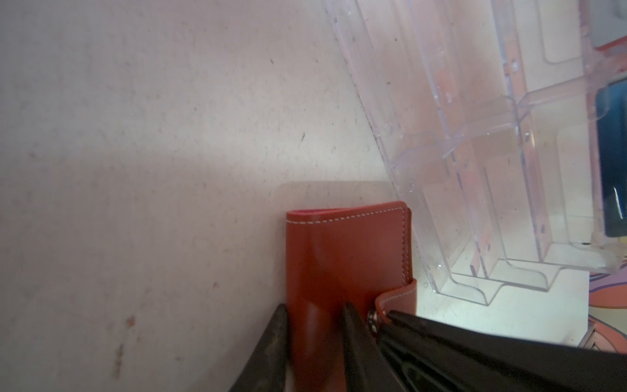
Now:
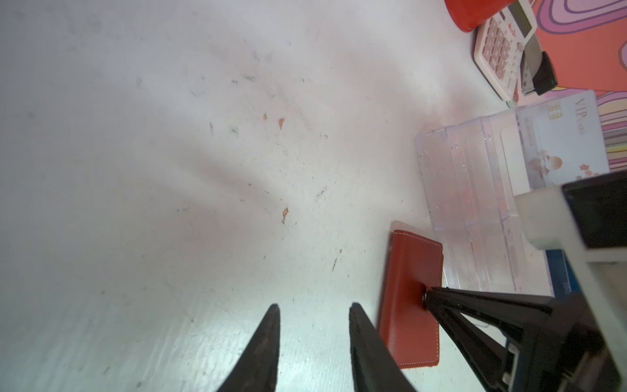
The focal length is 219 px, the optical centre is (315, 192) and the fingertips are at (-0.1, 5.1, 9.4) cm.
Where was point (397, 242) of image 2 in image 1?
[298, 242]
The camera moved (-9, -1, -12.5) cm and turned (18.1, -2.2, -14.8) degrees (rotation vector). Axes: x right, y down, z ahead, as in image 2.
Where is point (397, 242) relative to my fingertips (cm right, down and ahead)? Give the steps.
In image 1: (298, 242)
Lens distortion: small
Without the rotation = (298, 242) rotated by (-18.1, 2.2, 14.8) degrees = (281, 316)
Shift in x = 281 - 397 = -116 px
Pixels from centre = 281 - 315 = -34 px
Depth = (focal length * move right - pixels from centre * move ahead) / shift = (219 * (-9) - (-34) * (-12.5)) / (-116) = (-1971 - 425) / (-116) = -2396 / (-116) = 20.7 cm
Right of the camera ≈ 7.7 cm
Down from the camera ≈ 4.4 cm
Offset = (right, down, depth) - fingertips = (7.7, 4.4, 20.7) - (-0.1, 5.1, 9.4) = (7.8, -0.7, 11.3) cm
Would closing now pinch that exact spot? no
